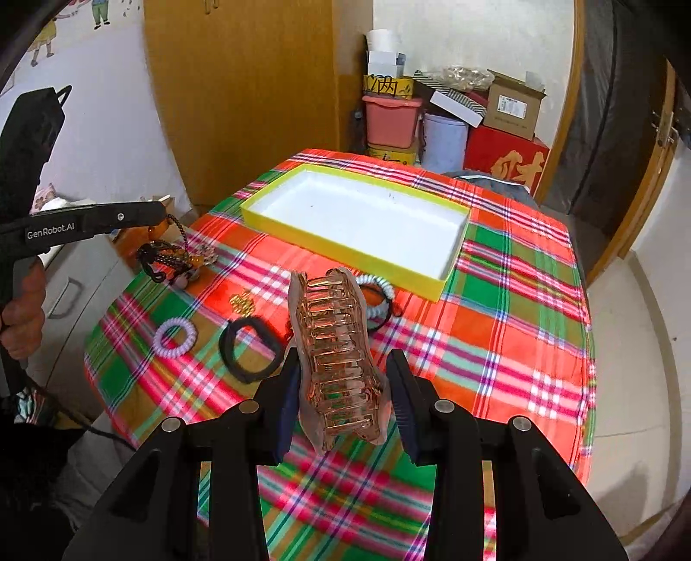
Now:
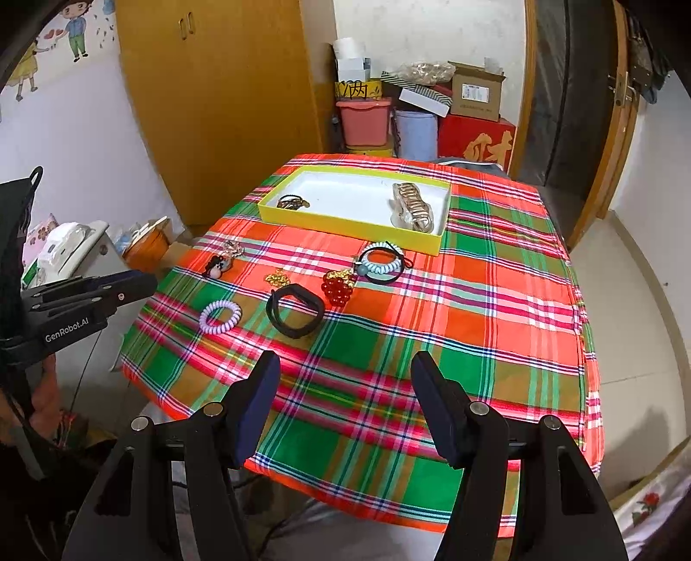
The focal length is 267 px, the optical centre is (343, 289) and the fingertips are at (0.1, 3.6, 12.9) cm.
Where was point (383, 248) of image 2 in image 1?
[370, 285]
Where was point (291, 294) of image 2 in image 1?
[251, 326]
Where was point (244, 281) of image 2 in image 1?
[208, 298]
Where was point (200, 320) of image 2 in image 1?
[155, 337]
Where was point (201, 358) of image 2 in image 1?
[150, 381]
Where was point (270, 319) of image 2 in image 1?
[221, 355]
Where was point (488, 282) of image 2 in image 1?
[490, 347]
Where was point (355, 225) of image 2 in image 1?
[343, 250]
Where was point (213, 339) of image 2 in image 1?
[163, 362]
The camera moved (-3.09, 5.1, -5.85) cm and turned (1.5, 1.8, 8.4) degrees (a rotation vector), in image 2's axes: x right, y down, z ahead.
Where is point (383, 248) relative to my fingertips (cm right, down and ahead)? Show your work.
In image 1: (370, 285)
Lens distortion: small
Without the rotation = (370, 285) rotated by (-1.5, -1.8, -8.4) degrees = (361, 289)
Disparity in y = 289 - 248 = 41 px
Pixels from centre = 289 - 289 = 0 px
Depth = (focal length × move down - pixels from centre × move ahead) / disparity = (267 × 5.1 - 0 × (-5.85)) / 41 = (1361.7 - 0) / 41 = 1361.7 / 41 = 33.2 cm
Right of the camera = (x - centre x) × depth / focal length = (383 - 343) × 33.2 / 267 = 5.0 cm
Down from the camera = (y - centre y) × depth / focal length = (248 - 289) × 33.2 / 267 = -5.1 cm
Offset = (right, down, depth) - fingertips = (5.0, -5.1, 33.2) - (0.1, 3.6, 12.9) = (4.9, -8.7, 20.3) cm
Would the fingertips close on that exact spot? no
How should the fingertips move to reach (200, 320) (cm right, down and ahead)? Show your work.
In image 1: (155, 337)
Lens distortion: too large to triangulate
Depth ≈ 28.0 cm
Right of the camera ≈ -17.0 cm
Down from the camera ≈ 3.7 cm
Offset = (right, down, depth) - fingertips = (-17.0, 3.7, 28.0) - (0.1, 3.6, 12.9) = (-17.1, 0.1, 15.1) cm
Would the fingertips close on that exact spot? no
